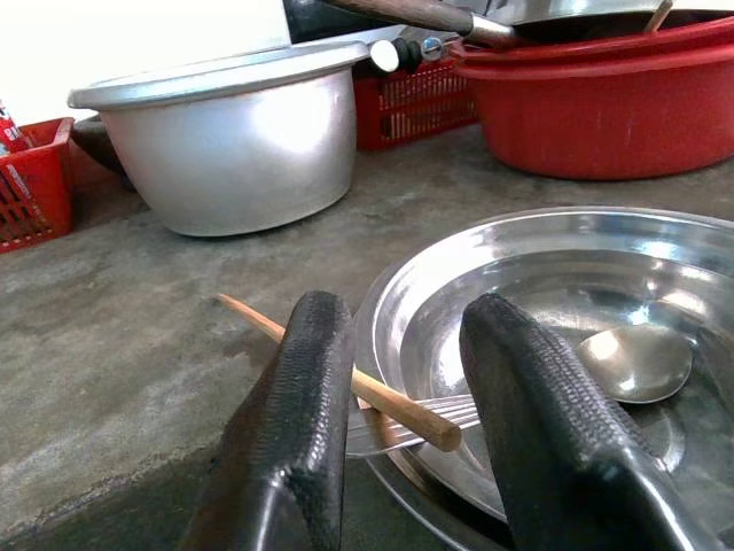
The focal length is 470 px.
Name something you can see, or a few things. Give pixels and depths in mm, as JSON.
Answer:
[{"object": "steel spoon", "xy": [637, 359], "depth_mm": 170}, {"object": "top plate", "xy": [549, 270], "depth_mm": 198}]

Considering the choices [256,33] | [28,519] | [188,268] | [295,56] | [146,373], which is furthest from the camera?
[256,33]

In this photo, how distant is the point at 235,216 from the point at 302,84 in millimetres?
109

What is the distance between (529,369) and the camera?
0.231ft

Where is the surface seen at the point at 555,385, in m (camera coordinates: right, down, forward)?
(0.027, 0.016, 0.066)

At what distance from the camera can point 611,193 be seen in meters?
0.34

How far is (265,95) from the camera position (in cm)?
30.0

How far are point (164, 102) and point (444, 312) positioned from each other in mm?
225

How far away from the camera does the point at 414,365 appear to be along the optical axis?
16.7cm

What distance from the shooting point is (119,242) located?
0.40 meters

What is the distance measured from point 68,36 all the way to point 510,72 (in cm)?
54.0

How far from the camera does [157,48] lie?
23.62 inches

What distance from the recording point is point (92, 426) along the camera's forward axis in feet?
0.67

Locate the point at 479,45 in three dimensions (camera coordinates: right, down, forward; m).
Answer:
(0.085, -0.177, 0.353)

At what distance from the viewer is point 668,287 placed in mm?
180

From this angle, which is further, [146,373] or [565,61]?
[565,61]

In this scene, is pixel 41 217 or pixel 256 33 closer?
pixel 41 217
